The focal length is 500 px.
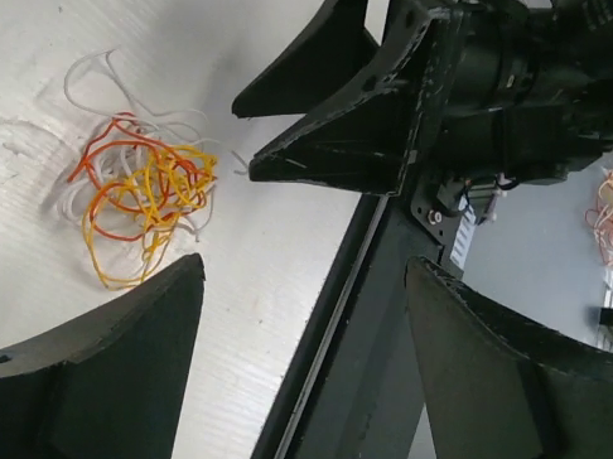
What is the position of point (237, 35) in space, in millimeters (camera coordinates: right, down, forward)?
(-50, -140, 351)

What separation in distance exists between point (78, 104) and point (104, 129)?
0.019m

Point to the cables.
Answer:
[143,194]

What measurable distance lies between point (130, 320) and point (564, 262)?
28.91 inches

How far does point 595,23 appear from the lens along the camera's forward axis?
0.215 meters

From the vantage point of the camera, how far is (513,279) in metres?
0.606

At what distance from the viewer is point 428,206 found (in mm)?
485

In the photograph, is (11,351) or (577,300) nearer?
(11,351)

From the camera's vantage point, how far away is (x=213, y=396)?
33.3 cm

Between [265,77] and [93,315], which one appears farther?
[265,77]

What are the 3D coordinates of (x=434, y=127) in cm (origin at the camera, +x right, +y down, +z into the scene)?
(6.2, -4.9, 23.8)

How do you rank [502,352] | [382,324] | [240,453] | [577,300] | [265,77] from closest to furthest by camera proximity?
1. [502,352]
2. [265,77]
3. [240,453]
4. [382,324]
5. [577,300]

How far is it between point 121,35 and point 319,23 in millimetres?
121

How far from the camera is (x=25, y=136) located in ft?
0.851

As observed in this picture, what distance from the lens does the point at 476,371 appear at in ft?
0.293

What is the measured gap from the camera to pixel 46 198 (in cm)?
26.6

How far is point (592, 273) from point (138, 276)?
729 mm

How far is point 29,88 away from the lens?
0.856 feet
